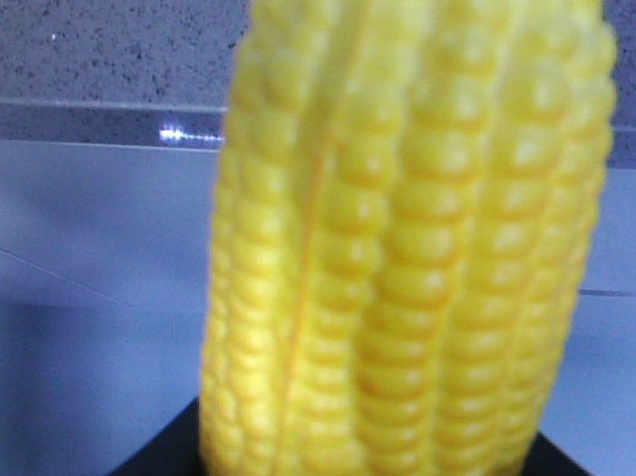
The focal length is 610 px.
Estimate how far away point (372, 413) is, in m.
0.072
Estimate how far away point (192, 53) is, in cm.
27.0
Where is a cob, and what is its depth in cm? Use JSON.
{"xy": [417, 146], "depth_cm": 6.4}
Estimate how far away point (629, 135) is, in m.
0.263
